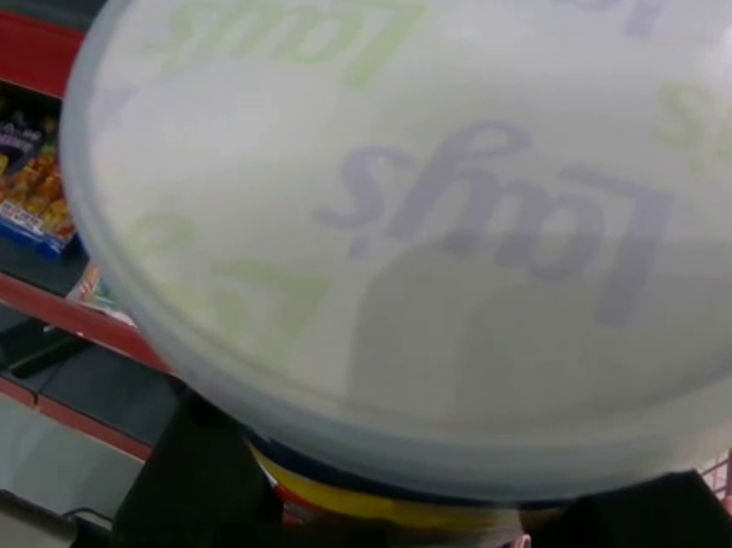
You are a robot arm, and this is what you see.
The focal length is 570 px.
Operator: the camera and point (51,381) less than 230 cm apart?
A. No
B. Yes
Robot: B. Yes
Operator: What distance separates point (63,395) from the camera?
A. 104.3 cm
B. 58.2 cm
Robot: A. 104.3 cm
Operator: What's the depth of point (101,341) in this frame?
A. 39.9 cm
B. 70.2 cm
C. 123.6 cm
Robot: B. 70.2 cm
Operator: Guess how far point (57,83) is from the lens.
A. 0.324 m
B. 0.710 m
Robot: A. 0.324 m
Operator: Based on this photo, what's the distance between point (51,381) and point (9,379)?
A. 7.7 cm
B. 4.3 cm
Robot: A. 7.7 cm
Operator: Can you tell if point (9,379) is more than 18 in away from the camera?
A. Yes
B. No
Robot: A. Yes
